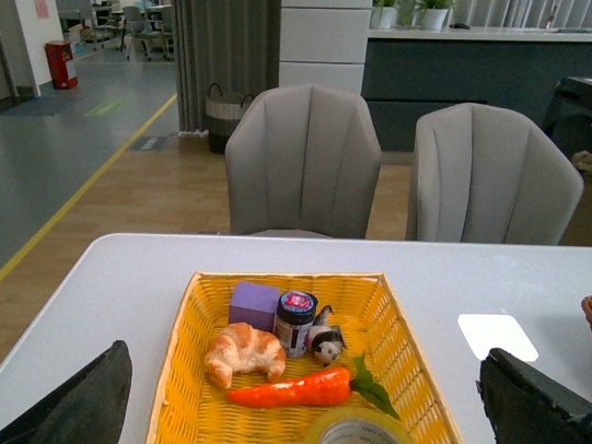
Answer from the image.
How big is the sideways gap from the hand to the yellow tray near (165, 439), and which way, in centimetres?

Close to 9.7 cm to the left.

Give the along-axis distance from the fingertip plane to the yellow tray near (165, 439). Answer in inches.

7.5 in or so.

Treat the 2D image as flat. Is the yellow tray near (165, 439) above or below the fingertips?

The yellow tray near (165, 439) appears below the fingertips in the 2D image.

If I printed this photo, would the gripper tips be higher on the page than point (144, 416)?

Yes.

